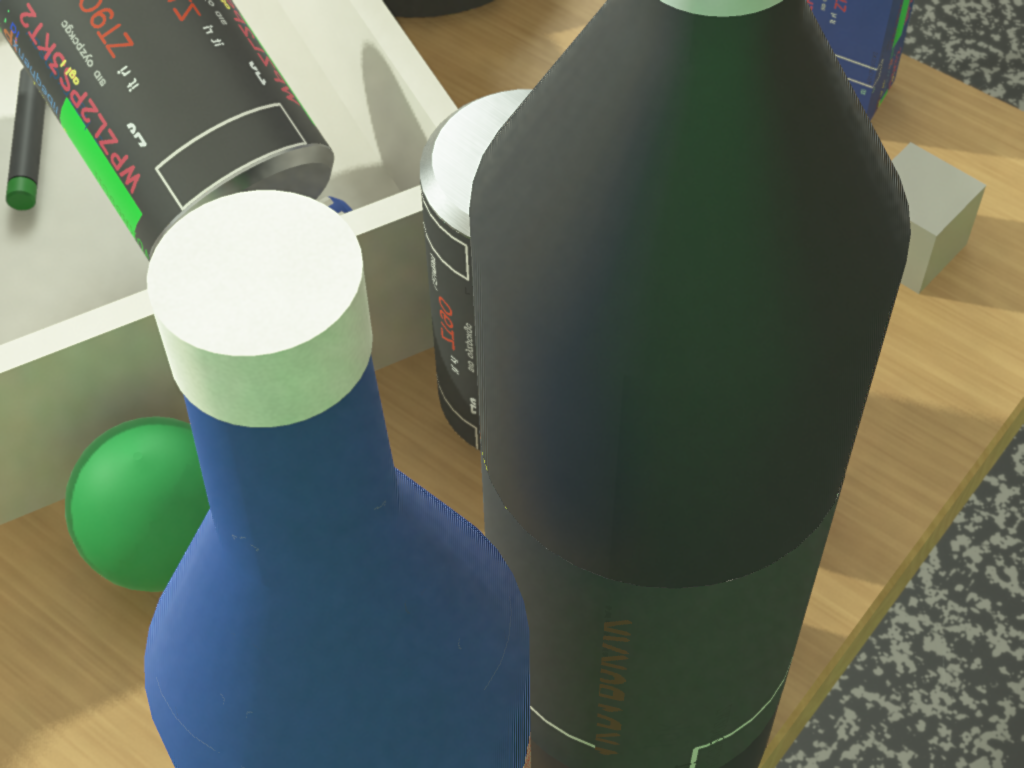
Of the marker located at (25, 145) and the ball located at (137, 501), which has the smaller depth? ball
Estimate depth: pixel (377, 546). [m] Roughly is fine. 0.27
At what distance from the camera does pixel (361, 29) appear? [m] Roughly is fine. 0.60
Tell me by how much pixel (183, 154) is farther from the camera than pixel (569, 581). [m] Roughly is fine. 0.15
